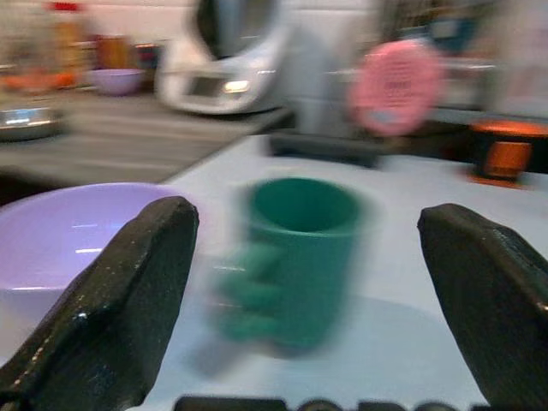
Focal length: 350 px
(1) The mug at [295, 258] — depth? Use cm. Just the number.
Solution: 18.3
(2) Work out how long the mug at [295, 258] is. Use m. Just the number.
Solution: 0.111
